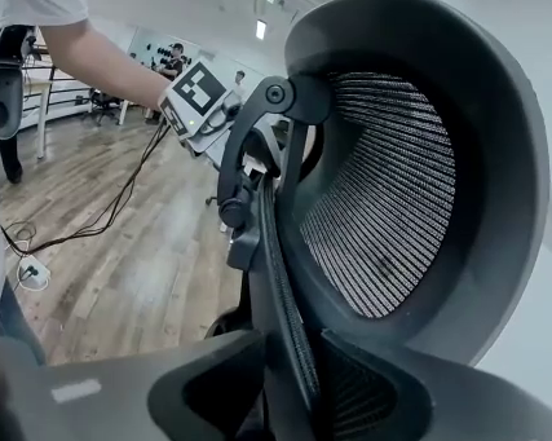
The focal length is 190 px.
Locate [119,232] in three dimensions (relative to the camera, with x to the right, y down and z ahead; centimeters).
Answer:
(-116.7, 6.5, 126.4)

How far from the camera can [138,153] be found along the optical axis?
236.9 cm

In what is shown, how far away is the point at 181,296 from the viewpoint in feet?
3.667

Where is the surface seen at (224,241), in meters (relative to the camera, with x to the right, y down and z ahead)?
(-0.480, 0.187, 1.783)

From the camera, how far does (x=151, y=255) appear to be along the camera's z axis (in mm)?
1259

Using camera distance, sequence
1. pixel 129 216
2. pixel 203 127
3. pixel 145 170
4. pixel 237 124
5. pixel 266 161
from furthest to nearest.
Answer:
pixel 145 170 > pixel 129 216 > pixel 266 161 > pixel 203 127 > pixel 237 124

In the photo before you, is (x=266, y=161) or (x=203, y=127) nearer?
(x=203, y=127)

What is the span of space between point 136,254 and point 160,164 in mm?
1641

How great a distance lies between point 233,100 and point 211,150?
0.244 ft

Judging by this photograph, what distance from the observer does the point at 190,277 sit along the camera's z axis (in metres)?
1.273

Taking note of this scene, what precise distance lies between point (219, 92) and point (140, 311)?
3.820 ft

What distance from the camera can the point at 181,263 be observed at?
133.9 cm

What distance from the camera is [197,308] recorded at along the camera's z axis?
1.107 meters

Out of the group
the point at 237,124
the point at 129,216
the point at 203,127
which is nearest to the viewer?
the point at 237,124

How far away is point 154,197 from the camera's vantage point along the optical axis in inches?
71.50

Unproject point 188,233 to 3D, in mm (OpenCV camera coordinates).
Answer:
(-763, 104, 1633)

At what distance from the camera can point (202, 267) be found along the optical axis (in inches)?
55.27

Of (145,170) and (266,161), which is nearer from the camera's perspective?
(266,161)

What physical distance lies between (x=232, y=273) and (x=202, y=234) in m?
0.480

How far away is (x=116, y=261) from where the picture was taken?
1069 millimetres

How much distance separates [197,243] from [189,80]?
5.002 feet

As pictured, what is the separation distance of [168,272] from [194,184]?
147.0cm
